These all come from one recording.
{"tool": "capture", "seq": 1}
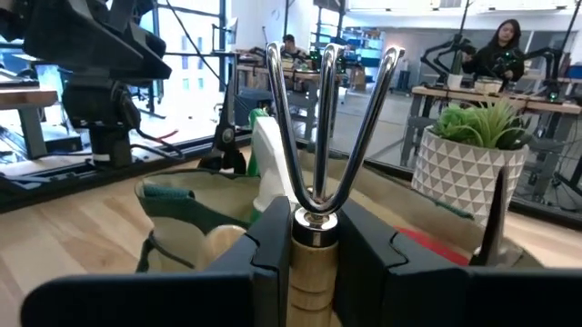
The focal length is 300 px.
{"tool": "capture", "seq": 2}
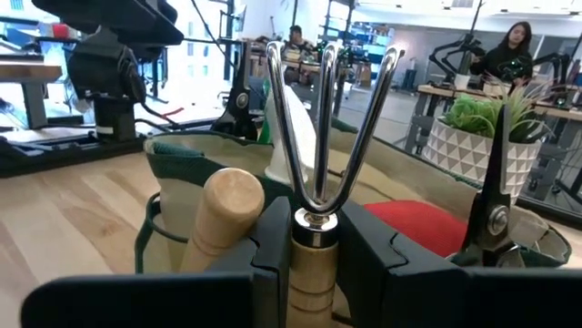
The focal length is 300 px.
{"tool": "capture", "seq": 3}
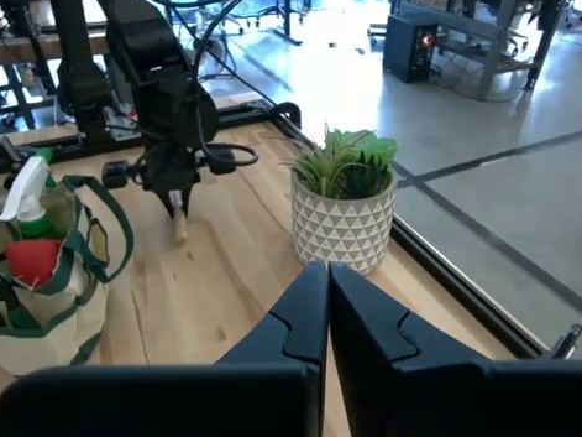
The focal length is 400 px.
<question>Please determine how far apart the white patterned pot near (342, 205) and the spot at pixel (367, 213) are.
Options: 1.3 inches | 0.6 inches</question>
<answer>1.3 inches</answer>
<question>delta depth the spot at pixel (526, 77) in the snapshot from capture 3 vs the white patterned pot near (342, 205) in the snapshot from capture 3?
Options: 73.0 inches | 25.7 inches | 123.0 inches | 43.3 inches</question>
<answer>123.0 inches</answer>
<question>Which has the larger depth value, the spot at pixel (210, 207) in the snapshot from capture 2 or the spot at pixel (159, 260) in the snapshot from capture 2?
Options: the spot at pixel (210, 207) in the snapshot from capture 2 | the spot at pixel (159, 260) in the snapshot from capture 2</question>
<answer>the spot at pixel (159, 260) in the snapshot from capture 2</answer>
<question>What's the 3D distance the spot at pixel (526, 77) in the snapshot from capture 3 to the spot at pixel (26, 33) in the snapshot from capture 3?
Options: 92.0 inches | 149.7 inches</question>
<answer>149.7 inches</answer>
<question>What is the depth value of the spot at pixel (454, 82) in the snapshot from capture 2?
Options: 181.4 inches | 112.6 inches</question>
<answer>112.6 inches</answer>
